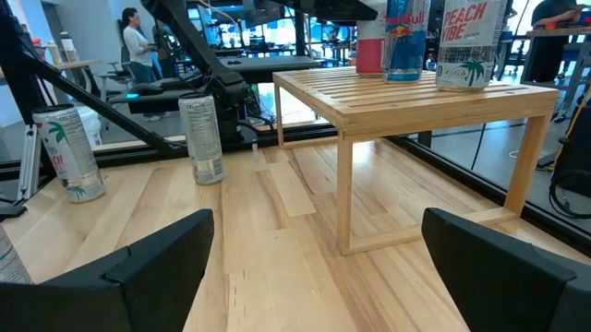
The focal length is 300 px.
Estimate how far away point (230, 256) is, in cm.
35.6
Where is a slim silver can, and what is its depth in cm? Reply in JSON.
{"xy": [58, 123], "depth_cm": 44.2}
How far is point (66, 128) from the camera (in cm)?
45.1
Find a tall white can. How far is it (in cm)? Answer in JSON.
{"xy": [196, 102], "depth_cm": 47.6}
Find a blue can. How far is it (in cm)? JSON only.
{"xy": [401, 73], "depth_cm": 40.3}
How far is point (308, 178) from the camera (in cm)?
53.8
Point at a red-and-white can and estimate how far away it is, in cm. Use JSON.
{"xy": [370, 28], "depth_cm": 44.6}
